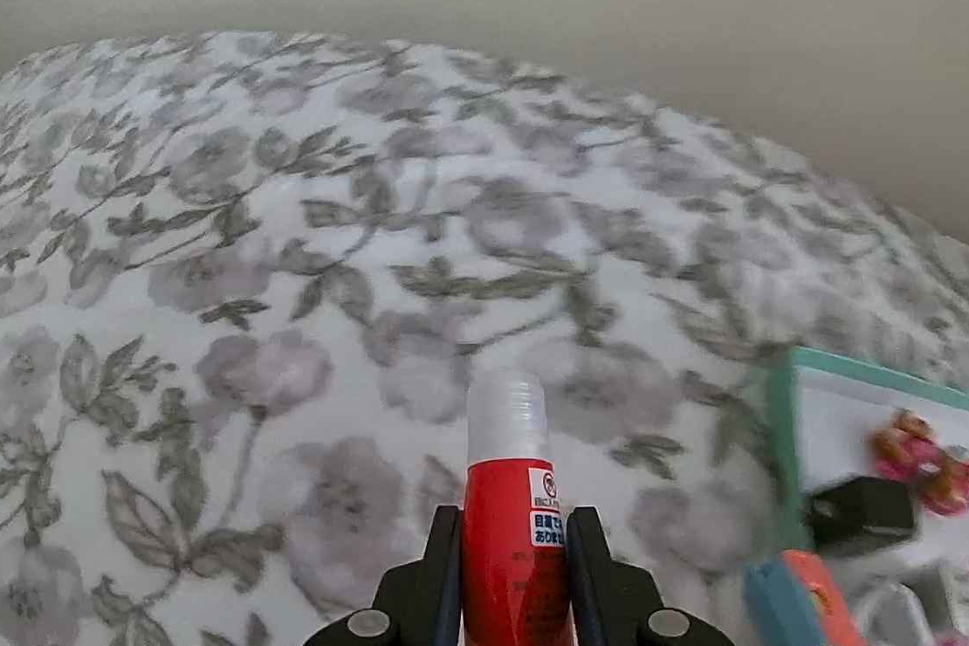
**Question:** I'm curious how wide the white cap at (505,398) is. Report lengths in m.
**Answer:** 0.018 metres.

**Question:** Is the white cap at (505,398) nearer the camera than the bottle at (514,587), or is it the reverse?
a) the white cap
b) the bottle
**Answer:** b) the bottle

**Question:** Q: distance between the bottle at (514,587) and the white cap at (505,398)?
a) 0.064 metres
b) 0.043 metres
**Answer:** b) 0.043 metres

